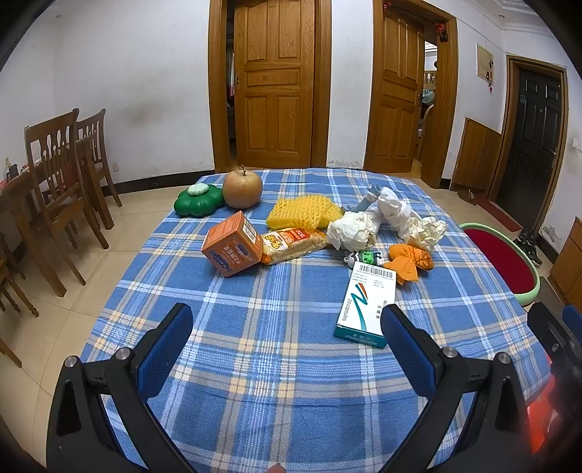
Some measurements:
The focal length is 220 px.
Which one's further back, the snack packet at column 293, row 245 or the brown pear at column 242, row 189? brown pear
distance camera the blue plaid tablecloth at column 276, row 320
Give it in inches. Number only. 7.8
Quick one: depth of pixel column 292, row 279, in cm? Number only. 24.1
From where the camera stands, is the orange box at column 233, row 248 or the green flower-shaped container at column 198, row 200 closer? orange box
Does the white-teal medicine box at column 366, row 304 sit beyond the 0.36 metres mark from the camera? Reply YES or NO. NO
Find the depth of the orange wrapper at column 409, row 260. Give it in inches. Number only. 9.2
